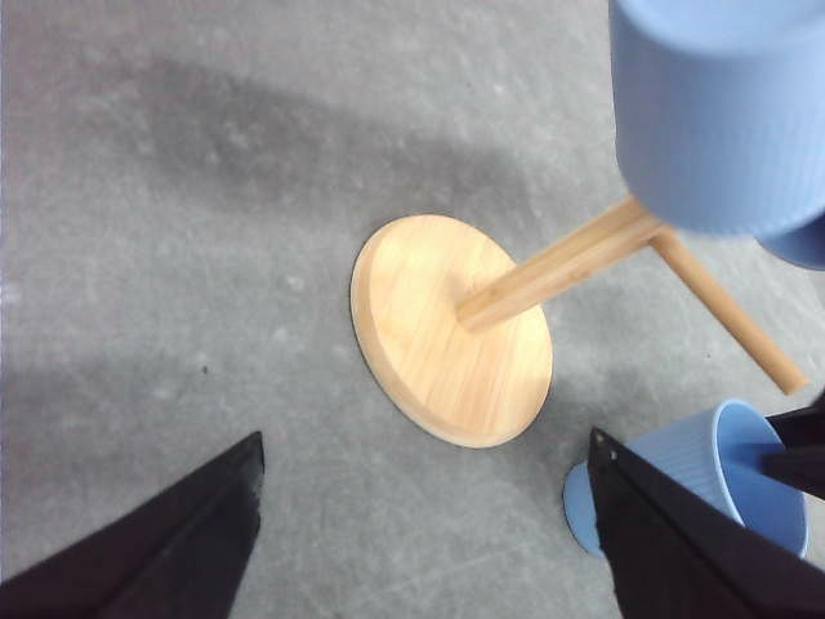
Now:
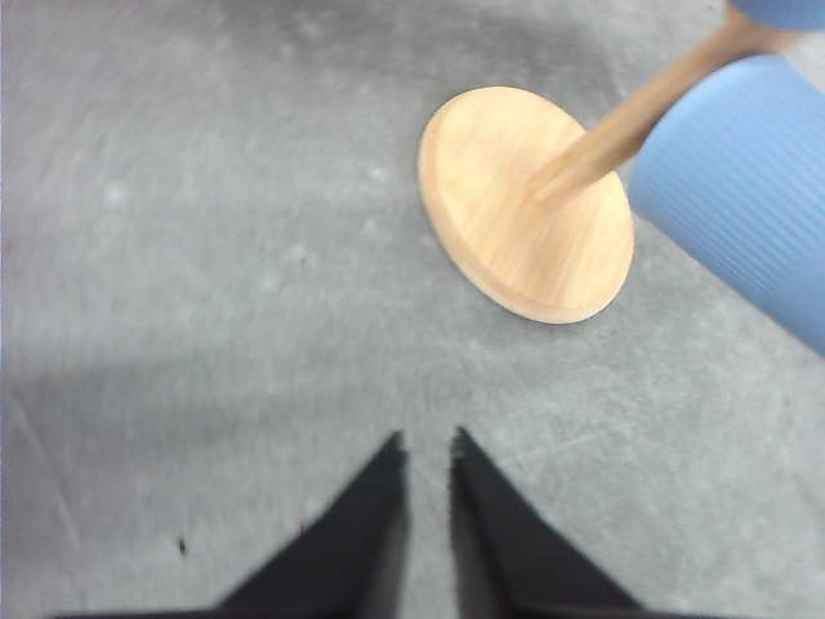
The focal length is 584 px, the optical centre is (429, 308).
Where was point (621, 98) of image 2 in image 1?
[538, 221]
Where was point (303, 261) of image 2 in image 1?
[205, 369]
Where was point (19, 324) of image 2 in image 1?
out of view
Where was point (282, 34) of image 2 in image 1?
[210, 142]
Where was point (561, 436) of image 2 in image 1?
[460, 556]
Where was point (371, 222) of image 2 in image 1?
[283, 330]
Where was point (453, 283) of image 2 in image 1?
[360, 394]
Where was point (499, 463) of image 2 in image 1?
[392, 588]
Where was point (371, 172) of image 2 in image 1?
[288, 279]
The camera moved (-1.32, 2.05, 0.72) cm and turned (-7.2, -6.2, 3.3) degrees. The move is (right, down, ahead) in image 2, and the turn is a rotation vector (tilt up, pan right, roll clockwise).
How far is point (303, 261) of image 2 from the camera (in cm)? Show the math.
Match in image 1: (205, 369)
Lens distortion: small
Without the rotation = (205, 369) rotated by (7.2, 6.2, -3.3) degrees = (278, 305)
Shift in y = 305 - 261 = 44 px
Pixels from centre = 305 - 308 = -3 px
Depth = (focal length * move down - pixels from centre * move ahead) / shift = (584 * 2.05 - (-3) * 0.72) / 44 = (1197.2 - (-2.16)) / 44 = 1199.36 / 44 = 27.3 cm
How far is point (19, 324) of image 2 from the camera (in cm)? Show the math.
Match in image 1: out of view, so can't triangulate
Depth ~ 21.0 cm
